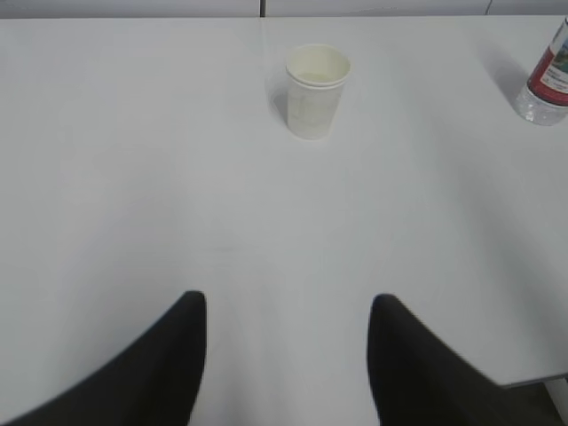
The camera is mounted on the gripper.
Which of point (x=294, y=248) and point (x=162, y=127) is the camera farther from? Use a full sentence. From the camera's viewpoint, the farther of point (x=294, y=248) and point (x=162, y=127) is point (x=162, y=127).
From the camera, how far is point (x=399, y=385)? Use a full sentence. Point (x=399, y=385) lies at roughly 9.7 cm from the camera.
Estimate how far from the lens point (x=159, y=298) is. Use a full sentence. Point (x=159, y=298) lies at roughly 36.2 cm from the camera.
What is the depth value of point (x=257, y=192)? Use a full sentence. Looking through the camera, point (x=257, y=192) is about 44.5 cm away.
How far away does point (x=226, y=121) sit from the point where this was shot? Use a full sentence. The depth at point (x=226, y=121) is 51.4 cm.
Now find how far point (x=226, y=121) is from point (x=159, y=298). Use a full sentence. Measured in 3D, the distance from point (x=159, y=298) to point (x=226, y=121) is 23.4 cm.
